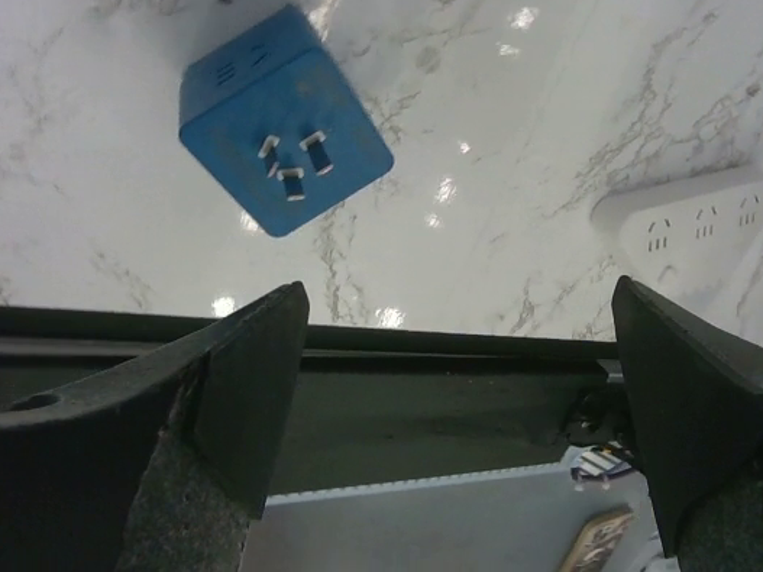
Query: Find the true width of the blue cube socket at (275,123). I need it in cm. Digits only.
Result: 5.8
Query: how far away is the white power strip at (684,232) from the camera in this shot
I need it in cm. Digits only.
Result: 38.7
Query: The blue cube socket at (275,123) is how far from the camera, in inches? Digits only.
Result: 8.0
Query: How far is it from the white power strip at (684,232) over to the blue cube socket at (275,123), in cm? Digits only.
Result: 28.9
